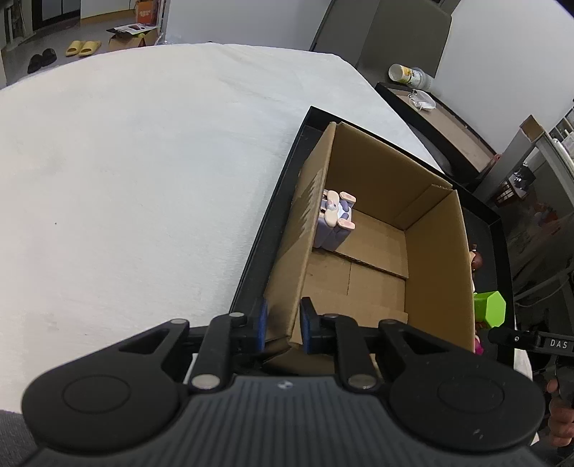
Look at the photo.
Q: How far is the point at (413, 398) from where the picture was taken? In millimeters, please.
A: 49 mm
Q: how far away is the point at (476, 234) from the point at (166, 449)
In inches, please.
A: 20.4 in
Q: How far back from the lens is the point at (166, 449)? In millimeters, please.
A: 35 mm
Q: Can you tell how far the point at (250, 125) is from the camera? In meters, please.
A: 0.356 m
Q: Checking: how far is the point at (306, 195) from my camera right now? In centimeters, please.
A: 21.6 cm
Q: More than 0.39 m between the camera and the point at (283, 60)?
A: yep
